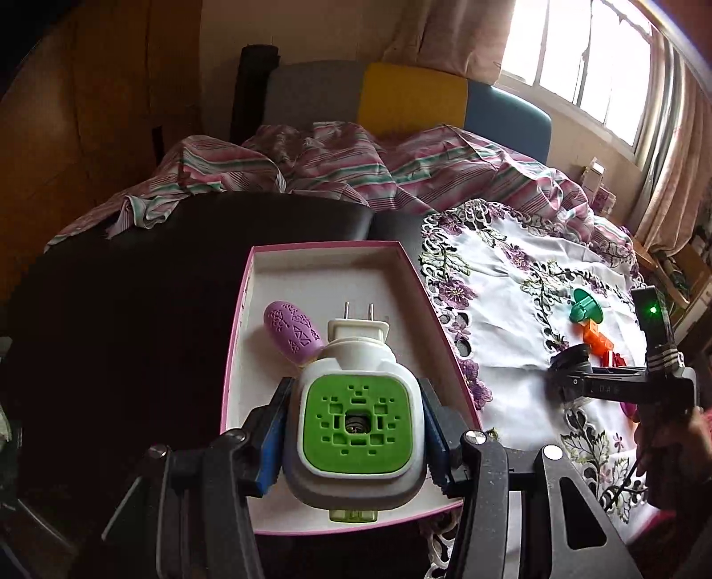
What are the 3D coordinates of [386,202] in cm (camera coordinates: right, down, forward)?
(7.9, -25.9, 61.4)

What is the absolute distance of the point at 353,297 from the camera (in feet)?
1.013

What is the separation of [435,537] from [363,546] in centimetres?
5.4

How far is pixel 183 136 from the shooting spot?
941mm

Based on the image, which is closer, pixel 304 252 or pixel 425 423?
pixel 425 423

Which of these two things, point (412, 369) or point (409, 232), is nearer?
point (412, 369)

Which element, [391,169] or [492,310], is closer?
[492,310]

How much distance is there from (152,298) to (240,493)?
344 millimetres

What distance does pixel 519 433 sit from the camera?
0.204 meters

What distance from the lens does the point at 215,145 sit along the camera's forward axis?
0.571 meters

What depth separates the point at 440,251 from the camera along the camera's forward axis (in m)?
0.401

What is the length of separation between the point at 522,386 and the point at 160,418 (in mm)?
368

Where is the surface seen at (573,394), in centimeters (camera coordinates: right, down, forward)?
(25.0, 9.5, 22.5)

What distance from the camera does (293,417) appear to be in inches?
3.39

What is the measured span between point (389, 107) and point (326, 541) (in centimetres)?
108.3

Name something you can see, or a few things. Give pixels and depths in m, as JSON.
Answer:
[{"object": "green grille", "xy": [353, 427], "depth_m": 0.086}, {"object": "desk", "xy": [133, 311], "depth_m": 0.275}]

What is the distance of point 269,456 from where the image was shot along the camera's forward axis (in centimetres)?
7.2

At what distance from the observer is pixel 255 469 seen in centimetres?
6.5
